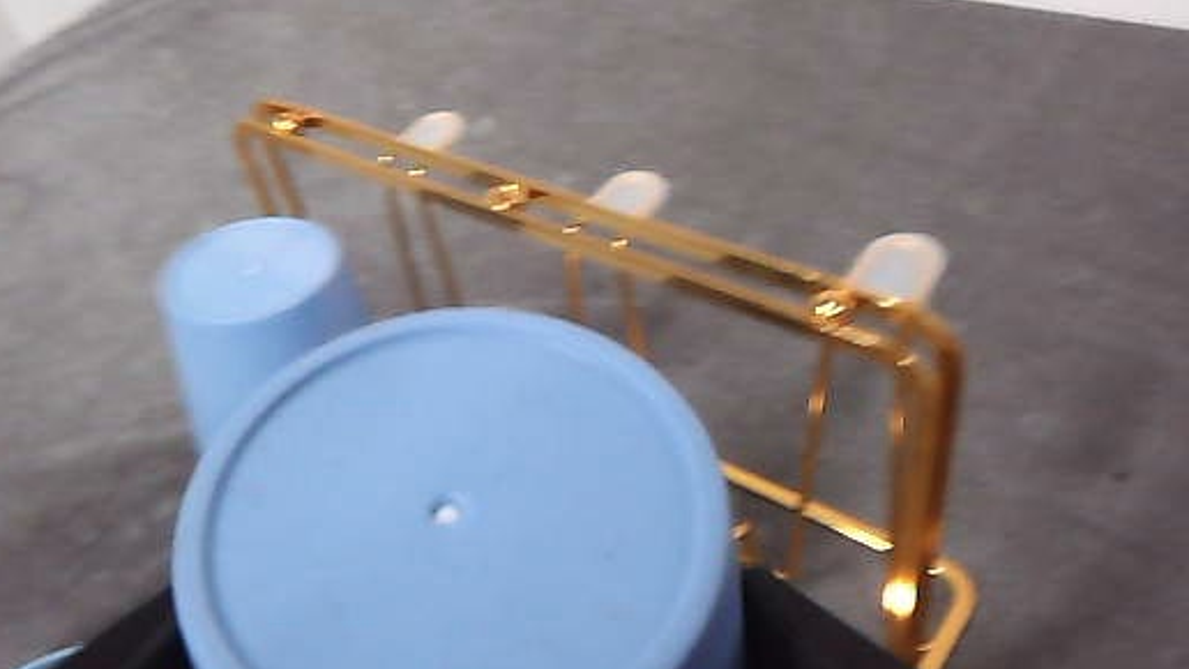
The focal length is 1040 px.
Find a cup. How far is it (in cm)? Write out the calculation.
Pixel: (455, 580)
Opposite edges: (183, 636), (737, 603)
Apparent size = √((737 - 183)² + (636 - 603)²) = 555 px
Actual size ≈ 5.1 cm
Distance from the camera = focal length · actual size / apparent size = 1040 · 5.1 / 555 = 9.6 cm
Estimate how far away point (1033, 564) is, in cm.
34.7
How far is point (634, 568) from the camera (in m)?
0.096
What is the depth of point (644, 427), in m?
0.106
